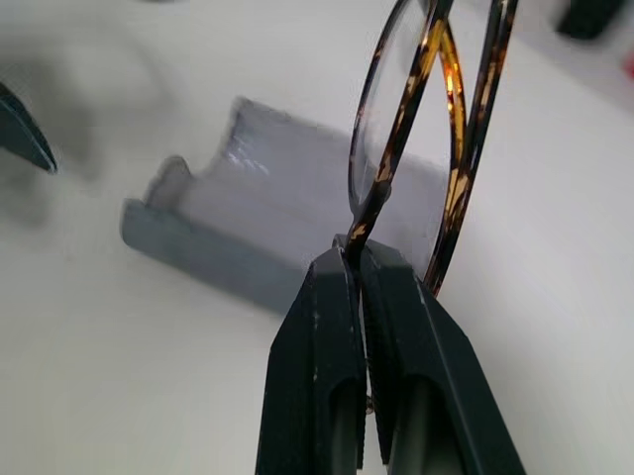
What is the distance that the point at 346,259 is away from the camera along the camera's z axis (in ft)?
0.28

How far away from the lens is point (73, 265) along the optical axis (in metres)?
0.20

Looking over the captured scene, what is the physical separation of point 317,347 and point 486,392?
0.03 m

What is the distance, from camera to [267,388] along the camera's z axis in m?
0.06

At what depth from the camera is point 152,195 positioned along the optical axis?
0.24m

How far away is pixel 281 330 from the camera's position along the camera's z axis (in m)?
0.07

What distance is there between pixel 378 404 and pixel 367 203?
0.136 ft

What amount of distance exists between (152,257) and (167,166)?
0.224ft

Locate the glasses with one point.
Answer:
(416, 128)

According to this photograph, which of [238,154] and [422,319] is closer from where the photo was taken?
[422,319]

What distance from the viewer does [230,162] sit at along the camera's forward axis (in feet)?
0.85

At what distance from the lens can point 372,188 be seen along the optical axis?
8.6 cm

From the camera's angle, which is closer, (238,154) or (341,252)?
(341,252)

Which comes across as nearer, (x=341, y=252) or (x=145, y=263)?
(x=341, y=252)

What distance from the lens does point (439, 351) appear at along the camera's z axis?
0.06 metres

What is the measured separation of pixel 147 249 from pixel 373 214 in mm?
164

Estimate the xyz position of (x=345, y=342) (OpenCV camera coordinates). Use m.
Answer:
(0.005, 0.017, 0.062)

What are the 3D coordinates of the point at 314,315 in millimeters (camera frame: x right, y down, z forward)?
(1, 13, 67)
